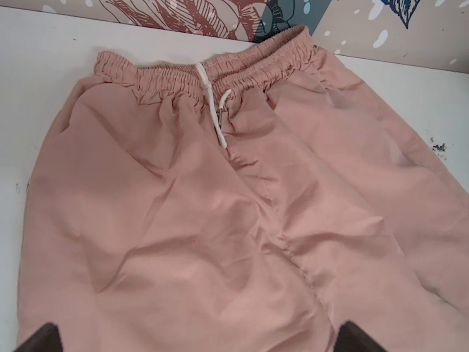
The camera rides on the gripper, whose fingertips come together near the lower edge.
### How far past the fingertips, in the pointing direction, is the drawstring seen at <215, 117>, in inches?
That'd be 10.6 inches.

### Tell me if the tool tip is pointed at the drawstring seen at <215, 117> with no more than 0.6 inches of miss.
No

